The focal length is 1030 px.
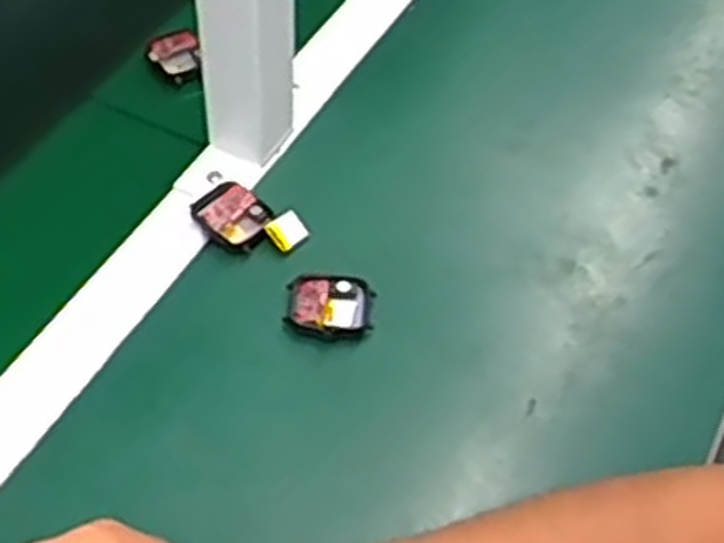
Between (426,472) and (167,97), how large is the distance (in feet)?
0.989

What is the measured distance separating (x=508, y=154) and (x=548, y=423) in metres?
0.184

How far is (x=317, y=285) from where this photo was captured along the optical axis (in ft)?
1.824

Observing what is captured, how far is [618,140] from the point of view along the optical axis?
2.107 feet

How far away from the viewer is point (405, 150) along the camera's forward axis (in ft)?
2.059

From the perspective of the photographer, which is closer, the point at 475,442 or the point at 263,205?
the point at 475,442

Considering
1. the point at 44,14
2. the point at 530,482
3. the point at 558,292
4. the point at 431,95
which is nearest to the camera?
the point at 530,482

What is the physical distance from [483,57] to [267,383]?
0.287 metres

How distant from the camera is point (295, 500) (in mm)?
497

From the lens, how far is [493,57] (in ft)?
2.260

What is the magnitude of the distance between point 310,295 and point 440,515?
13.7cm

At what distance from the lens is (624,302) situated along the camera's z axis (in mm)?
573

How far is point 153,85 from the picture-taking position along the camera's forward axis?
662 mm

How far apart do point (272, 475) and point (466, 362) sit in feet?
0.396

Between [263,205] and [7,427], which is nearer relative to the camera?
[7,427]

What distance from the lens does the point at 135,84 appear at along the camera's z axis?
66.0 centimetres

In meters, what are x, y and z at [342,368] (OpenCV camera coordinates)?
(-0.010, 0.051, 0.538)

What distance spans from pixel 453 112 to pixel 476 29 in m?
0.090

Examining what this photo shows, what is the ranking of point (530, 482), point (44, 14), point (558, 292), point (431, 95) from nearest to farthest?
point (530, 482) < point (558, 292) < point (431, 95) < point (44, 14)

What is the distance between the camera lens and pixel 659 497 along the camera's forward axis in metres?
0.428

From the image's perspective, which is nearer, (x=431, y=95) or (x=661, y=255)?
(x=661, y=255)

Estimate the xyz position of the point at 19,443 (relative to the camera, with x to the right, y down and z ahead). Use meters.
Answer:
(-0.172, 0.086, 0.512)

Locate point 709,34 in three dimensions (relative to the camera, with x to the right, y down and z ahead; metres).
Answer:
(0.238, -0.162, 0.705)
